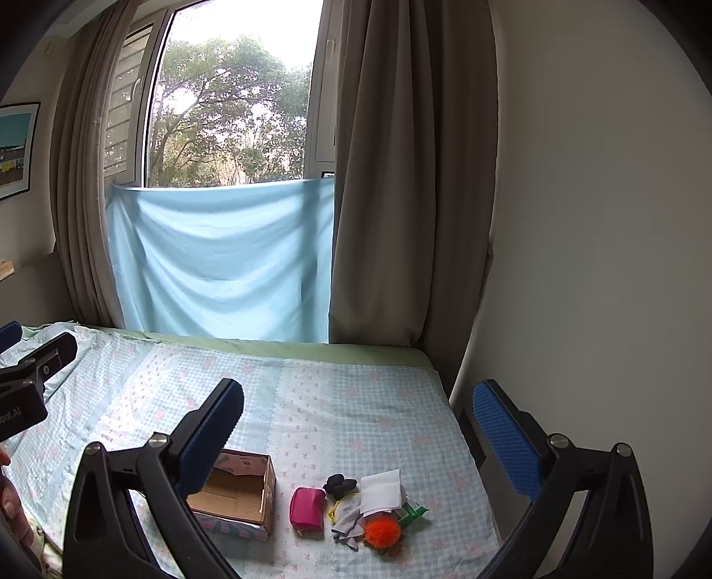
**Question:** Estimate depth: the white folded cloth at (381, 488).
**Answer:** ~47.2 centimeters

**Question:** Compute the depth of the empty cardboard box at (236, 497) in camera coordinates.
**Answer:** ~47.2 centimeters

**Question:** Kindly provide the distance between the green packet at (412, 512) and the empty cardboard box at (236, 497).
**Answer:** ~39.6 centimeters

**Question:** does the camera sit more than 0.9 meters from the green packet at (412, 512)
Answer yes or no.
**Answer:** no

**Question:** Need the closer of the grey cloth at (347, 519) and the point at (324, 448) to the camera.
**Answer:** the grey cloth at (347, 519)

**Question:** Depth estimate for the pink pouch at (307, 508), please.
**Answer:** ~44.8 centimeters

